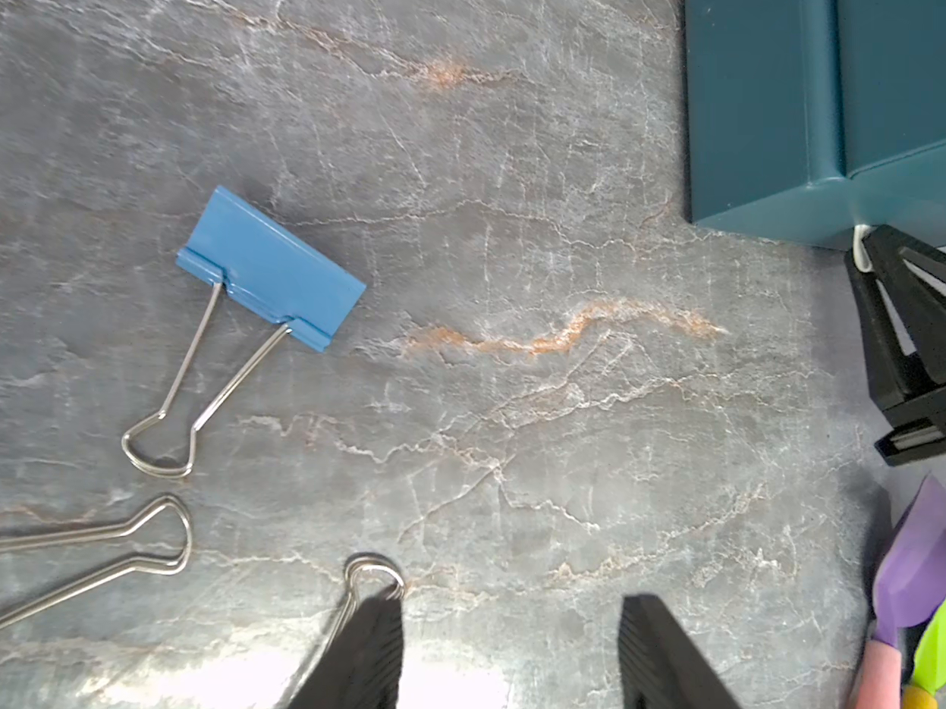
Operator: In the wrist camera image, what side-to-side and up-down translation aligns the tool tip with the blue binder clip at pixel (246, 255)?
Robot: 0.079 metres left and 0.036 metres up.
Operator: Approach-axis distance from fingertips to the blue binder clip at pixel (246, 255), please.
Robot: 0.090 metres.
